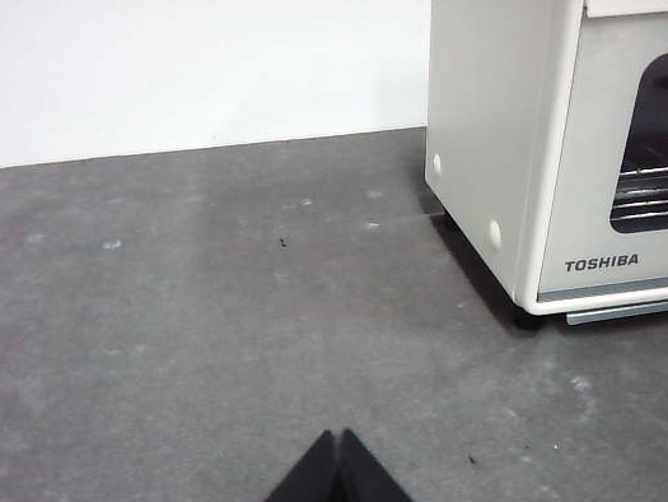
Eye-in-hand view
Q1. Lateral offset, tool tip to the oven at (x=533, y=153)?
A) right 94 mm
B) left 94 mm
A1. A

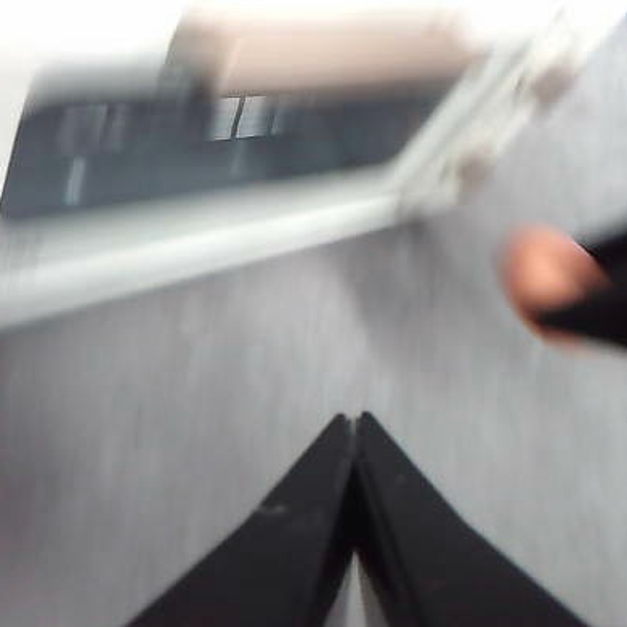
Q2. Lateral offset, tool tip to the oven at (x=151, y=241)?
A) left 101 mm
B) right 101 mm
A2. A

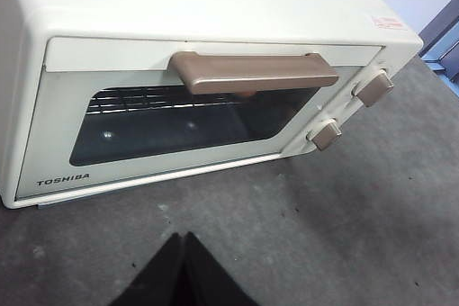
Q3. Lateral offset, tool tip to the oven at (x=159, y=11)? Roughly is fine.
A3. left 15 mm

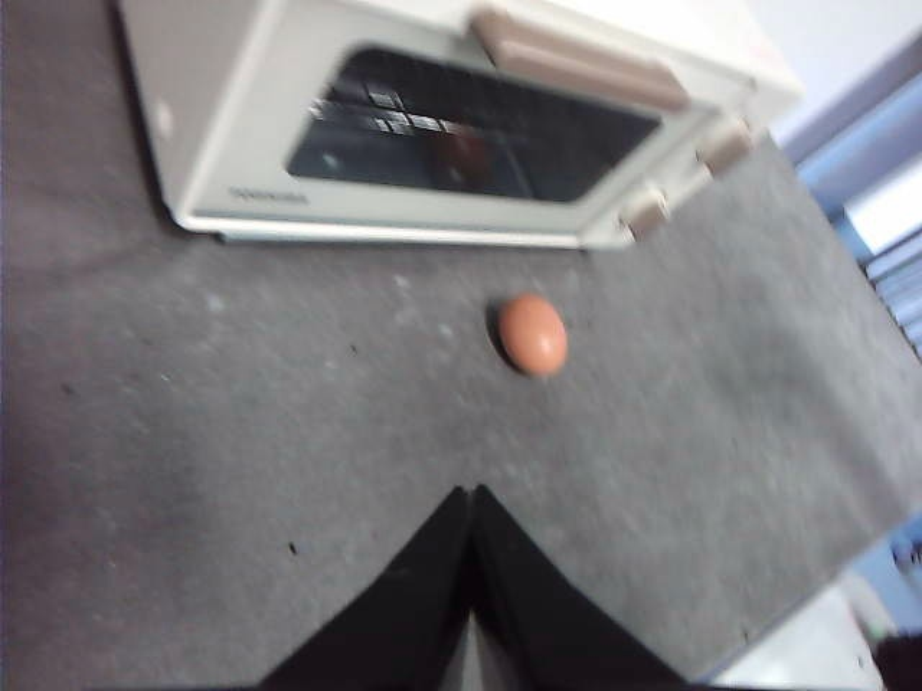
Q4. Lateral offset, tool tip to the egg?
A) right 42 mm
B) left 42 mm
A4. A

